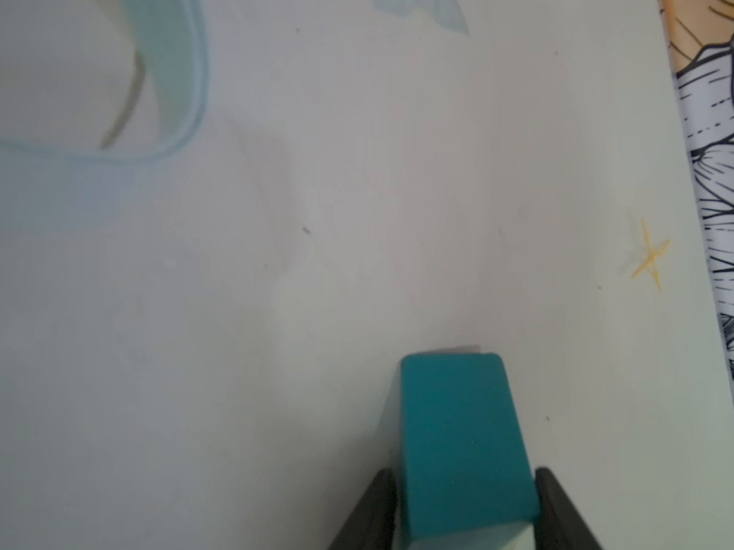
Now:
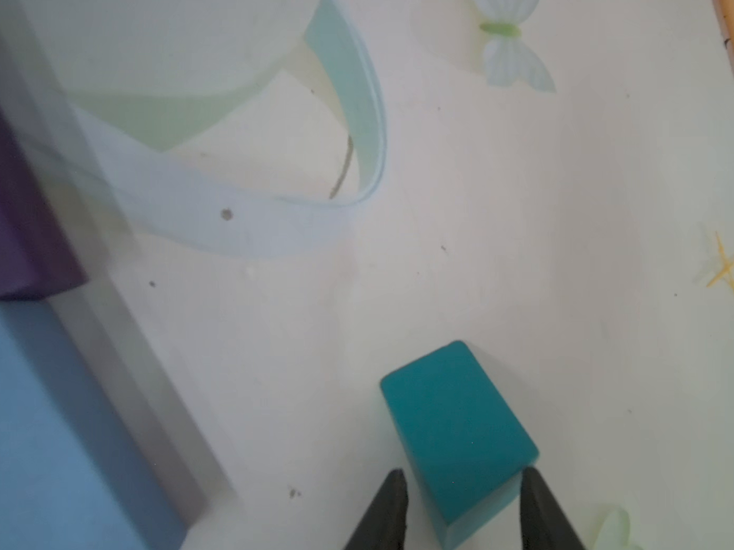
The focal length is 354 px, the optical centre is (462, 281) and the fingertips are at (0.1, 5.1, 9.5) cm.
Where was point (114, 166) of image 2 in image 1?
out of view
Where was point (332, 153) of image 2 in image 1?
[107, 77]
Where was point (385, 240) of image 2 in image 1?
[212, 215]
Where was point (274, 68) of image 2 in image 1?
out of view
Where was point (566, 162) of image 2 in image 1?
[481, 126]
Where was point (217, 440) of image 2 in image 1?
out of view
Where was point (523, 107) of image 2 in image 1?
[423, 47]
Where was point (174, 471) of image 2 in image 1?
out of view
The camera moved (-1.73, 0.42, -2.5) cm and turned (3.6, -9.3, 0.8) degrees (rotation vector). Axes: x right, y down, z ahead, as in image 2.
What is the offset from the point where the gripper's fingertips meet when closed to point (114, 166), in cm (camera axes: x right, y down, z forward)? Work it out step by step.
In image 1: out of view, so can't triangulate
Estimated depth ≈ 8.2 cm
Right of the camera ≈ -8.1 cm
Down from the camera ≈ -2.5 cm
From the fingertips = (right, down, depth) − fingertips = (-8.1, -2.5, 8.2) − (0.1, 5.1, 9.5) = (-8.2, -7.6, -1.3) cm
Between the fingers? no
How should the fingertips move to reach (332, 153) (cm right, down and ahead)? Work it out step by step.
In image 1: (107, 77)
Lens distortion: small
Without the rotation = (107, 77) rotated by (-3.6, 9.3, -0.8) degrees = (213, 133)
Parallax in x = 213 − 332 = -119 px
Pixels from centre = 213 − 462 = -249 px
Depth = (focal length × move right − pixels from centre × move ahead) ÷ parallax = (354 × (-1.73) − (-249) × (-2.5)) ÷ (-119) = (-612.42 − 622.5) ÷ (-119) = -1234.92 ÷ (-119) = 10.4 cm
Right of the camera ≈ -3.8 cm
Down from the camera ≈ -3.5 cm
From the fingertips = (right, down, depth) − fingertips = (-3.8, -3.5, 10.4) − (0.1, 5.1, 9.5) = (-3.9, -8.6, 0.9) cm
Between the fingers? no
